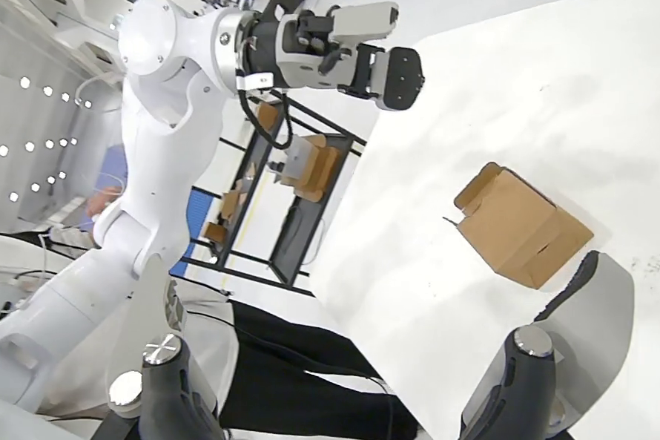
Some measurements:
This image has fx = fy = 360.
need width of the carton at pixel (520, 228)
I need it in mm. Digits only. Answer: 86
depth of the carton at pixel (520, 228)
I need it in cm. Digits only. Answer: 34.1
